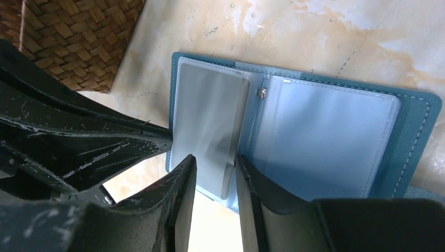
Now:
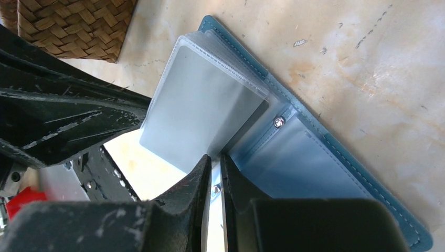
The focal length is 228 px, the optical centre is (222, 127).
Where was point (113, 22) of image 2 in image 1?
[107, 58]
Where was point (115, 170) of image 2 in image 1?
[105, 197]
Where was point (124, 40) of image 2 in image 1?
[117, 73]
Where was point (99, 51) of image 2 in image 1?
[93, 84]
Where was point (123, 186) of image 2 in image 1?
hidden
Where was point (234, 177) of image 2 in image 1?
on the gripper
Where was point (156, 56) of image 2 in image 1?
[149, 89]
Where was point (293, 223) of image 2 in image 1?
on the gripper
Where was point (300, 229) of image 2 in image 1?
on the gripper
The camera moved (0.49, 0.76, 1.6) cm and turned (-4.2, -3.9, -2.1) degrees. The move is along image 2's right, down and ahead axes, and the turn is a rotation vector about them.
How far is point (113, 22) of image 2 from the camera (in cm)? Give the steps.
In image 1: (107, 58)
Lens distortion: small
Corrected for the turn = (107, 58) rotated by (4.2, 3.9, 2.1) degrees = (126, 38)
Disparity in y = 38 − 22 = 16 px
Pixels from centre = 38 − 127 = -89 px
Depth = (focal length × move down − pixels from centre × move ahead) / disparity = (228 × 0.76 − (-89) × 1.6) / 16 = (173.28 − (-142.4)) / 16 = 315.68 / 16 = 19.7 cm
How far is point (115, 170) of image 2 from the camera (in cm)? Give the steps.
In image 1: (105, 197)
Lens distortion: small
Corrected for the turn = (105, 197) rotated by (4.2, 3.9, 2.1) degrees = (124, 173)
Disparity in x = 124 − 115 = 9 px, too small to triangulate
Estimated depth ≈ 29.2 cm
